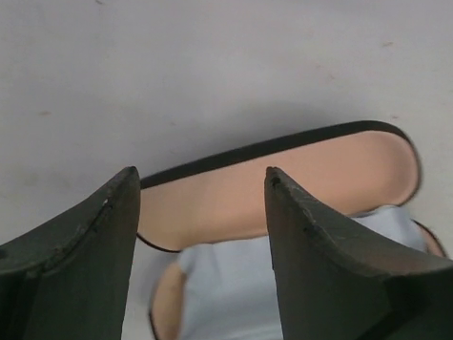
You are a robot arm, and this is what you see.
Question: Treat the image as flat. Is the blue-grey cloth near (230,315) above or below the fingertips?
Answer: Below.

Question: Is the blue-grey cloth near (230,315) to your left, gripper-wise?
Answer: Nope.

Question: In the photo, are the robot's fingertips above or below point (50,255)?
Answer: Above.

